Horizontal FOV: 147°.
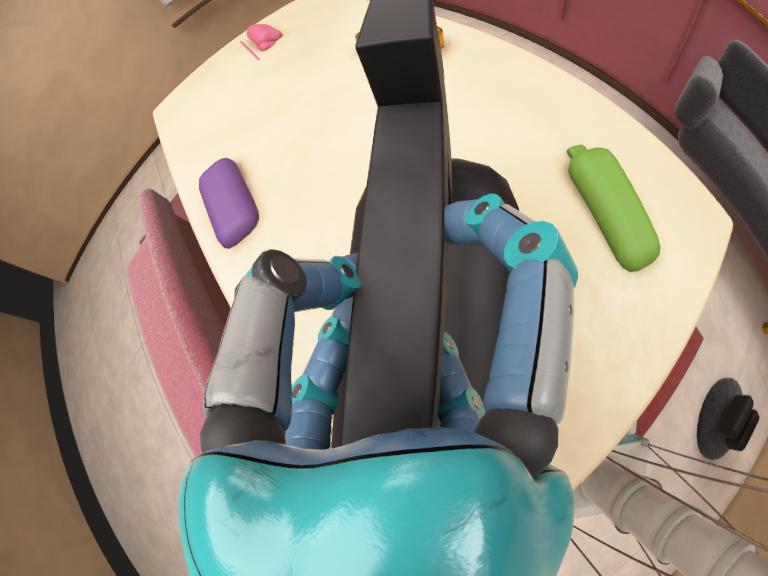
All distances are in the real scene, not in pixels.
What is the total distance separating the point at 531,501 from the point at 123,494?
2972 millimetres

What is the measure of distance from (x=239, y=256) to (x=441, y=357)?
1.667ft

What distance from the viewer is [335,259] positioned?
97 millimetres

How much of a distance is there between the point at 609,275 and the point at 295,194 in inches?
21.80

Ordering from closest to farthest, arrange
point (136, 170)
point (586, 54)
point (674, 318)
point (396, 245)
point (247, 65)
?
point (396, 245) → point (674, 318) → point (247, 65) → point (586, 54) → point (136, 170)

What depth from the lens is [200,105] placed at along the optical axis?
28.91 inches

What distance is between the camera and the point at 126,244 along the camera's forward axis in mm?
1890

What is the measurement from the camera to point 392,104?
0.117 metres

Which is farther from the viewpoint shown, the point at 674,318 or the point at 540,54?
the point at 540,54

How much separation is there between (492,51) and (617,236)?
0.527 meters

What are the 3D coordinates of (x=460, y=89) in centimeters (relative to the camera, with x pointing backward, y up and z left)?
(-51.2, 41.0, -15.8)

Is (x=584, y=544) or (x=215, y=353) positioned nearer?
(x=215, y=353)

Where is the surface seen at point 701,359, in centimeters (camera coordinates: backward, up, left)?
(-85.3, -35.4, -157.2)

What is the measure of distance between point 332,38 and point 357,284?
947 millimetres

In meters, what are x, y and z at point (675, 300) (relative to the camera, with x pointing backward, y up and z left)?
(-0.328, -0.021, -0.480)

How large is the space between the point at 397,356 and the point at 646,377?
0.466m

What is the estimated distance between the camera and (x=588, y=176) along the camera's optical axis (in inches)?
14.82

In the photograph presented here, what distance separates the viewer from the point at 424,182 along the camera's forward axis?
10.4 centimetres

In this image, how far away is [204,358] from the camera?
644 millimetres

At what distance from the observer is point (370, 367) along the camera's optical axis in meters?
0.093

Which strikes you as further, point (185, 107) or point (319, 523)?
point (185, 107)

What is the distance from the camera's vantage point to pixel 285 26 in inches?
30.63

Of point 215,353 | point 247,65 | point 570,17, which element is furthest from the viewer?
point 570,17
